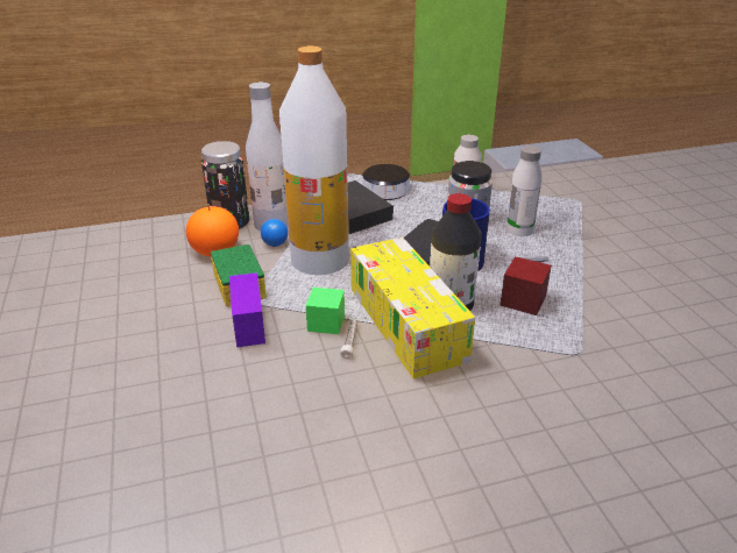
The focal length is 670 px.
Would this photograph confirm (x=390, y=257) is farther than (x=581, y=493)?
Yes

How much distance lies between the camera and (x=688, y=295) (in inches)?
36.75

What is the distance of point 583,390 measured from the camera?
0.773 m

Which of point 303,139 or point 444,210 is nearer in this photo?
point 303,139

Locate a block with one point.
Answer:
[325, 310]

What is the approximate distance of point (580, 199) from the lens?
1.179 m

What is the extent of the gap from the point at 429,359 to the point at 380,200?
402 millimetres

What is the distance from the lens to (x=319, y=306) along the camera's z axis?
839 millimetres

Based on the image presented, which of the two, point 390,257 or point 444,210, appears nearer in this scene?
point 390,257

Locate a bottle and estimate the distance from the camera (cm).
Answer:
(525,193), 102.5 cm

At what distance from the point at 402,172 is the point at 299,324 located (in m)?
0.421

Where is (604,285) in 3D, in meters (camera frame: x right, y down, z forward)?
(0.339, 0.013, 0.953)

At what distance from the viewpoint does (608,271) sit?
98.4 cm

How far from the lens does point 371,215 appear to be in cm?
108.1

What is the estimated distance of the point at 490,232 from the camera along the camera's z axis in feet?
3.540

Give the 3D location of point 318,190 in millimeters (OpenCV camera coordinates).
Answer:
(-67, -116, 899)

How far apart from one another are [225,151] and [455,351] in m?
0.483

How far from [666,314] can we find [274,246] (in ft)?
1.882

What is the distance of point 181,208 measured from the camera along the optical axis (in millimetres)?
2839
